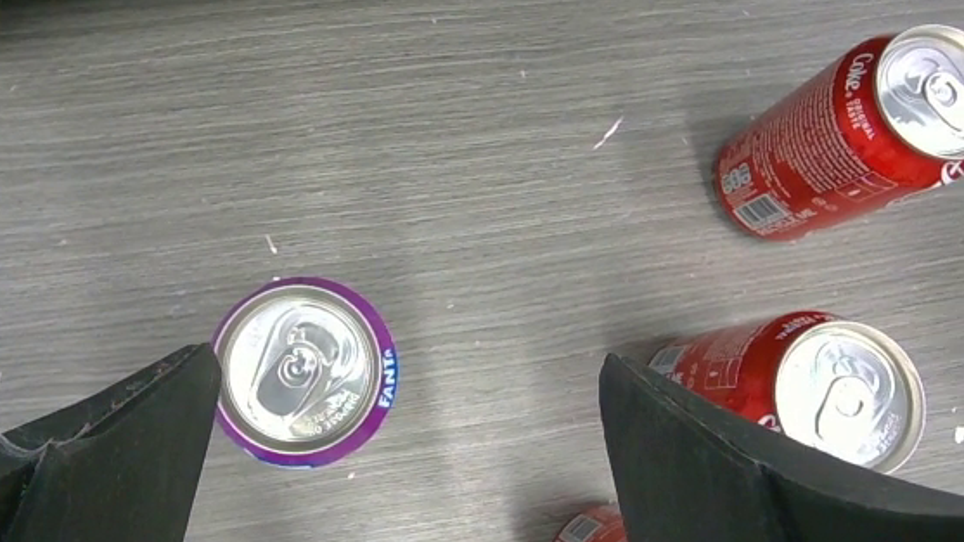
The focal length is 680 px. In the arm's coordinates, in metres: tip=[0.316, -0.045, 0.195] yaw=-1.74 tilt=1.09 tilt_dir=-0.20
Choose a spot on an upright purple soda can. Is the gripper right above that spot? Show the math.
Upright purple soda can: at (305, 371)
Spot straight below the gripper: (393, 384)
Error right in the picture ~ -0.029 m
Error up in the picture ~ 0.003 m
Picture right, in the arm's axes = (cos(yaw), sin(yaw)) = (cos(-1.74), sin(-1.74)) = (-0.168, -0.986)
Picture up, in the arm's axes = (-sin(yaw), cos(yaw)) = (0.986, -0.168)
Move = error right * picture right + error up * picture up = -0.029 * (-0.168, -0.986) + 0.003 * (0.986, -0.168) = (0.008, 0.028) m
New position = tip + move = (0.316, -0.045) + (0.008, 0.028) = (0.324, -0.017) m
Distance to move = sqrt(0.008**2 + 0.028**2) = 0.029 m
Lined up (within 0.02 m)? 0.029 >= 0.02, so no
